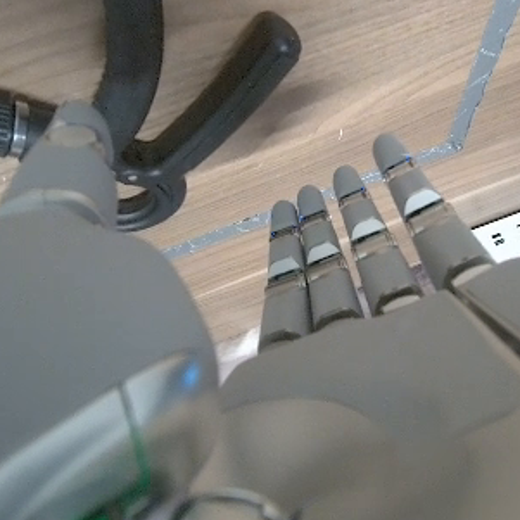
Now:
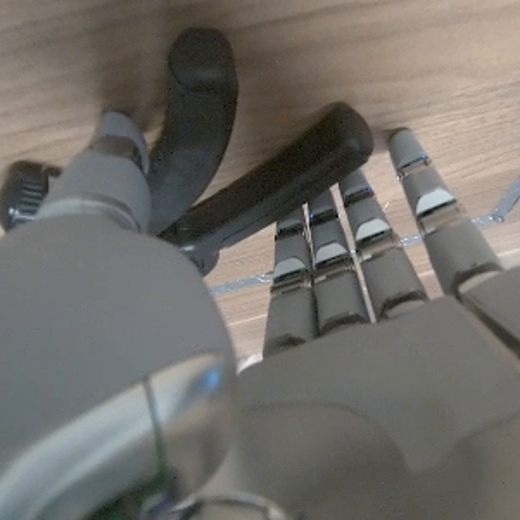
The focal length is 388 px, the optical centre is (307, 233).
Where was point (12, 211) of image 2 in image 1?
out of view
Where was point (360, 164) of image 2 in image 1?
[291, 64]
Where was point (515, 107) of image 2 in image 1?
[436, 11]
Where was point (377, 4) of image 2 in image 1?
out of view
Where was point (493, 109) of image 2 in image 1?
[415, 14]
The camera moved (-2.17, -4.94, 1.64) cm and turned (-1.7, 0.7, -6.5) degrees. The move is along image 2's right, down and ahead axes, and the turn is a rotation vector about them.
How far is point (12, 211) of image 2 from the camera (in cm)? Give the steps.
Match in image 1: out of view, so can't triangulate
Estimated depth ≈ 13.3 cm
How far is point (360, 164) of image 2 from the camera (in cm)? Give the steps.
Match in image 1: (291, 64)
Lens distortion: small, but non-square pixels can throw off triangulation
Estimated depth ≈ 15.2 cm
